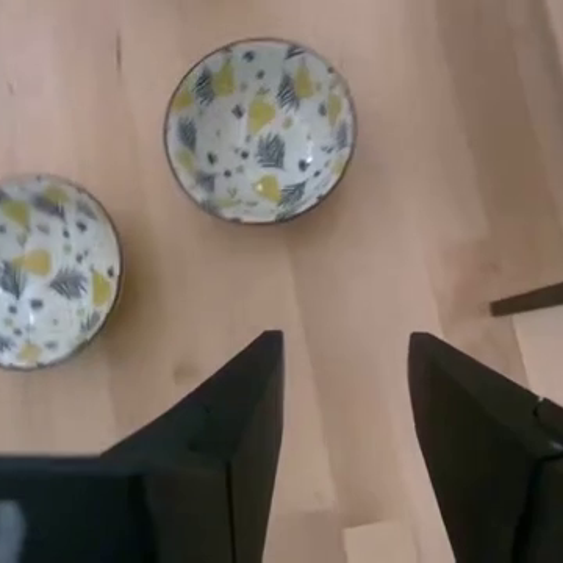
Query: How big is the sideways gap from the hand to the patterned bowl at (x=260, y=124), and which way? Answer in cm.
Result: Maybe 3.7 centimeters to the left.
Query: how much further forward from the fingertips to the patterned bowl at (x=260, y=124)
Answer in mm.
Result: Something like 290 millimeters.
